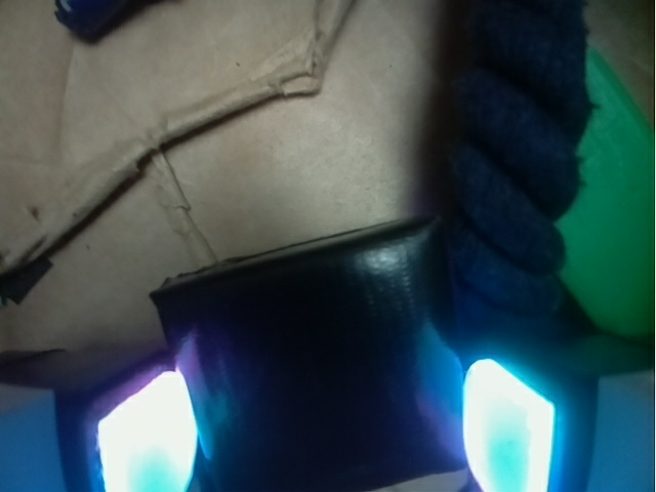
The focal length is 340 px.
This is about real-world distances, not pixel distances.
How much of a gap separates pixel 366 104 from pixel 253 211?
0.094ft

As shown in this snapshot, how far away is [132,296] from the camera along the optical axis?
6.4cm

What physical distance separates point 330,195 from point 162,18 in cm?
4.7

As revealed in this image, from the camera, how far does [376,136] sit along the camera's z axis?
62 millimetres

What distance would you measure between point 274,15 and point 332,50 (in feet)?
0.042

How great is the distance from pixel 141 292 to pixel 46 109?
41 millimetres

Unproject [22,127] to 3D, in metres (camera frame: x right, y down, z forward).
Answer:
(-0.058, -0.025, 0.062)

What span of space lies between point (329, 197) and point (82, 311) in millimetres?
54

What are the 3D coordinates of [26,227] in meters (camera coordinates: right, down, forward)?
(-0.057, -0.005, 0.063)

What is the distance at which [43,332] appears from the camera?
0.214ft

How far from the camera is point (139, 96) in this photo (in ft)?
0.202

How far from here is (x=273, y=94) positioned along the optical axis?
61 mm

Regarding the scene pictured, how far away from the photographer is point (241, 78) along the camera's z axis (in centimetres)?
6.1

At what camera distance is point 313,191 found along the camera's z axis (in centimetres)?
6.3

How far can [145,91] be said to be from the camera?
0.062 meters

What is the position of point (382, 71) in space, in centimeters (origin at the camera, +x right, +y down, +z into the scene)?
(1.3, -3.3, 6.1)

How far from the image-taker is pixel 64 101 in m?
0.062

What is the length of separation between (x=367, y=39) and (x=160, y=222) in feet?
0.169
